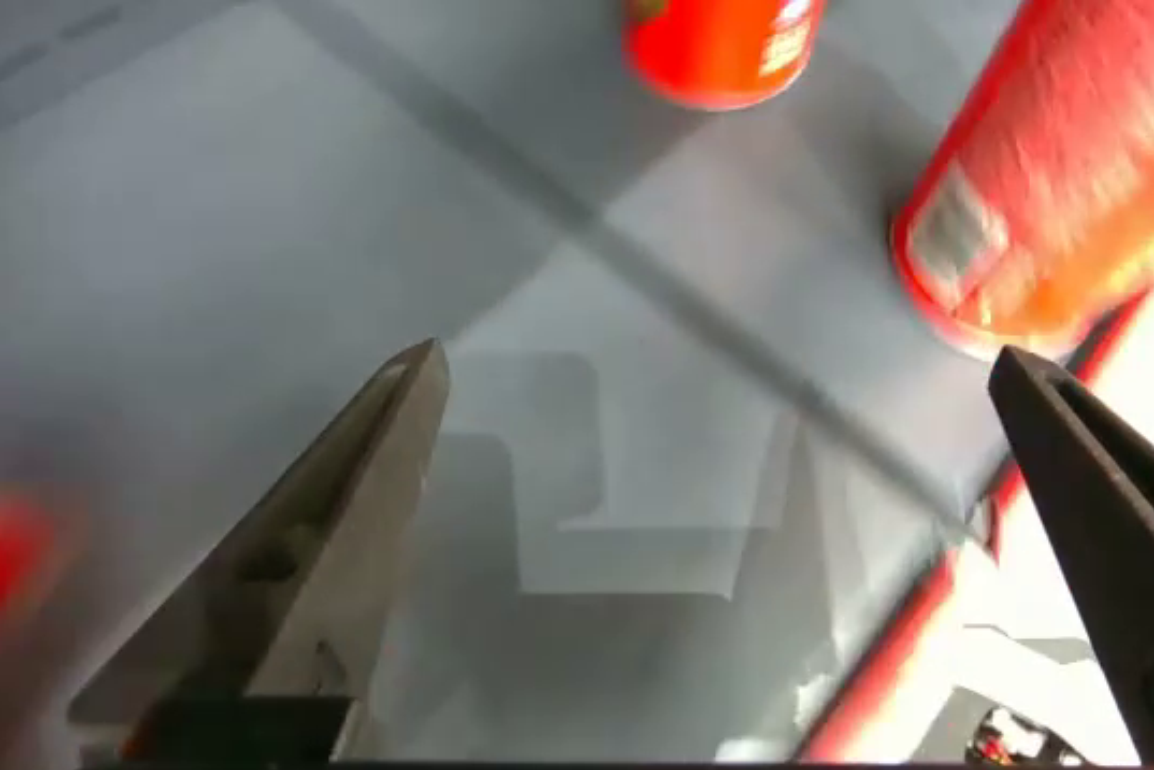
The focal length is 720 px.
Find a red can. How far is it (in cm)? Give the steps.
Location: (718, 52)
Edge pixels: (628, 54), (809, 54)
Size in pixels = 809 - 628 = 181 px
True size ≈ 6.3 cm
Distance from the camera = focal length · true size / size in pixels = 720 · 6.3 / 181 = 25.1 cm
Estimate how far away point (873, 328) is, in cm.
21.5
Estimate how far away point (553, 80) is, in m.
0.247
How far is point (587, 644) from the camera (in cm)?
17.5
